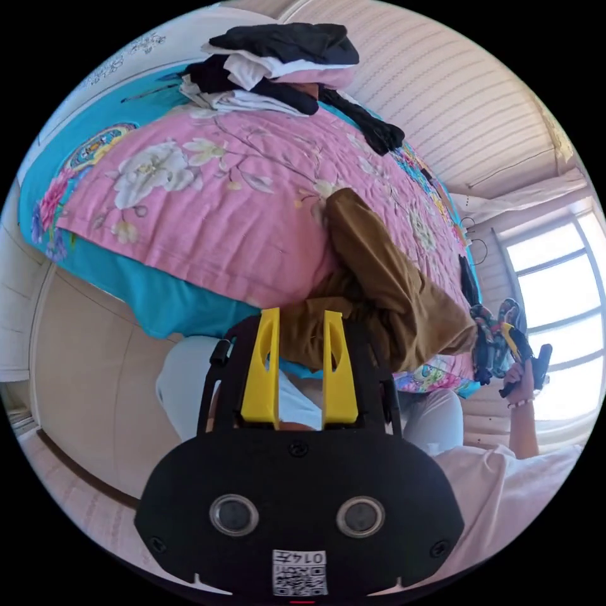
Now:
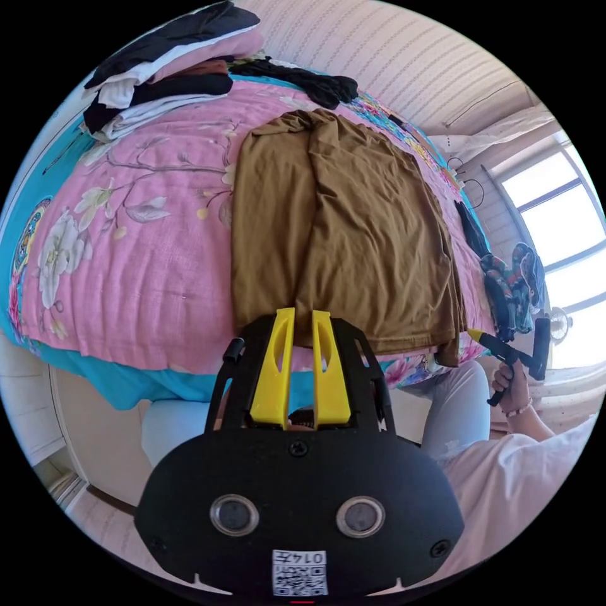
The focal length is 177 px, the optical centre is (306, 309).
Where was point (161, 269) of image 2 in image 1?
[266, 227]
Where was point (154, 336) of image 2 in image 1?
[249, 269]
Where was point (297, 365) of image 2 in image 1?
hidden
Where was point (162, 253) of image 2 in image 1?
[269, 217]
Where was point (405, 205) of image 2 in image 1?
[420, 247]
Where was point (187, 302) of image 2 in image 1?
[283, 256]
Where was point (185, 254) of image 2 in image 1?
[286, 225]
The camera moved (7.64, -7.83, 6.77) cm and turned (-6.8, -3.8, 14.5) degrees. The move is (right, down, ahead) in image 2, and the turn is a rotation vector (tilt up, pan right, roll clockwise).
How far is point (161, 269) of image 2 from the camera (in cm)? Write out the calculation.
Match in image 1: (266, 227)
Lens distortion: too large to triangulate
Estimated depth ≈ 13.8 cm
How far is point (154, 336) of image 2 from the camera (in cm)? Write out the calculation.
Match in image 1: (249, 269)
Lens distortion: too large to triangulate
Estimated depth ≈ 13.3 cm
